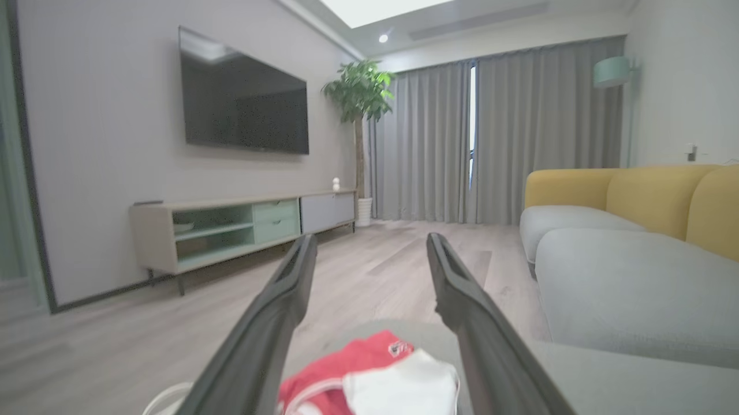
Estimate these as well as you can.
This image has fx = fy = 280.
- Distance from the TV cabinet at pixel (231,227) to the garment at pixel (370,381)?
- 1.76 meters
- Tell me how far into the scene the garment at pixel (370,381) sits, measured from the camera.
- 0.30 meters
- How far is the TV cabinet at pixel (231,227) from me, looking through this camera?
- 1.82 meters
